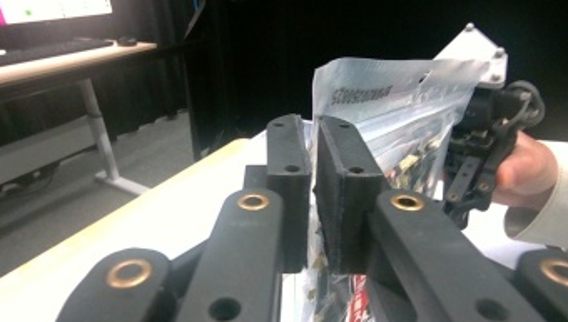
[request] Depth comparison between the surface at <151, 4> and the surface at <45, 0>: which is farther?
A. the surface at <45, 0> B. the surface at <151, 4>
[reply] B
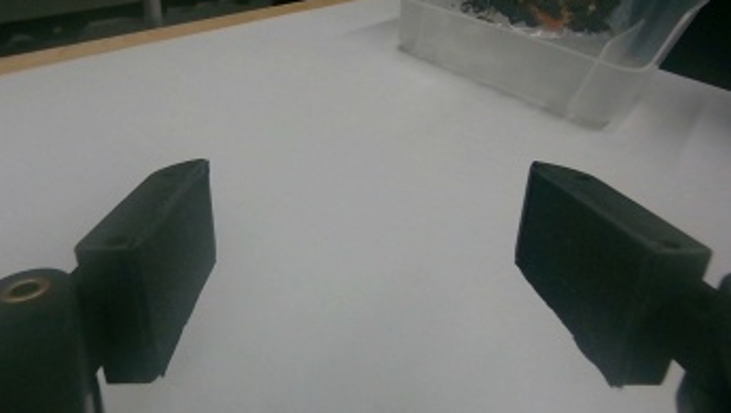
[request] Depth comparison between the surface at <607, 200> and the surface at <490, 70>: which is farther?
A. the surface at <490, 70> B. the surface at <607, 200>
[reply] A
